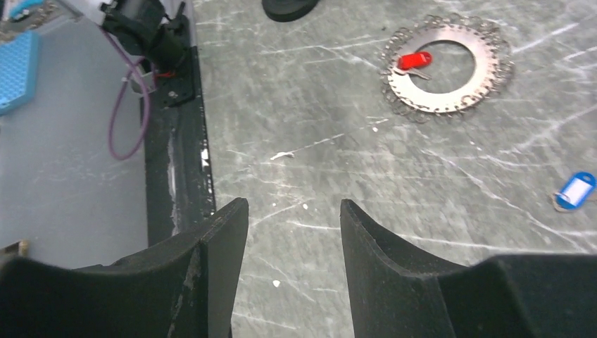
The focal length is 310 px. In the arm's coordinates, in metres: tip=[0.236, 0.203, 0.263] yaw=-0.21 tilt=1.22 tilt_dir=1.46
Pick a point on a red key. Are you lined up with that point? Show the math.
Red key: pixel (415, 60)
Spot straight below the gripper: (358, 247)
Error right in the image ≈ 0.098 m
Error up in the image ≈ 0.253 m
Image right, in the arm's axes = (cos(yaw), sin(yaw)) = (cos(-0.21), sin(-0.21)) = (0.978, -0.208)
Image up, in the arm's axes = (-sin(yaw), cos(yaw)) = (0.208, 0.978)
Move = error right * image right + error up * image up = 0.098 * (0.978, -0.208) + 0.253 * (0.208, 0.978) = (0.148, 0.227) m
Goal = tip + move = (0.236, 0.203) + (0.148, 0.227) = (0.384, 0.430) m
Length of the move = sqrt(0.148^2 + 0.227^2) = 0.271 m
Lined up (within 0.02 m)? 0.271 >= 0.02, so no
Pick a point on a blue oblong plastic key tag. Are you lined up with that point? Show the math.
Blue oblong plastic key tag: pixel (577, 190)
Spot straight below the gripper: (358, 247)
Error right in the image ≈ 0.242 m
Error up in the image ≈ 0.053 m
Image right, in the arm's axes = (cos(yaw), sin(yaw)) = (cos(-0.21), sin(-0.21)) = (0.978, -0.208)
Image up, in the arm's axes = (-sin(yaw), cos(yaw)) = (0.208, 0.978)
Move = error right * image right + error up * image up = 0.242 * (0.978, -0.208) + 0.053 * (0.208, 0.978) = (0.248, 0.001) m
Goal = tip + move = (0.236, 0.203) + (0.248, 0.001) = (0.484, 0.204) m
Length of the move = sqrt(0.248^2 + 0.001^2) = 0.248 m
Lined up (within 0.02 m)? 0.248 >= 0.02, so no
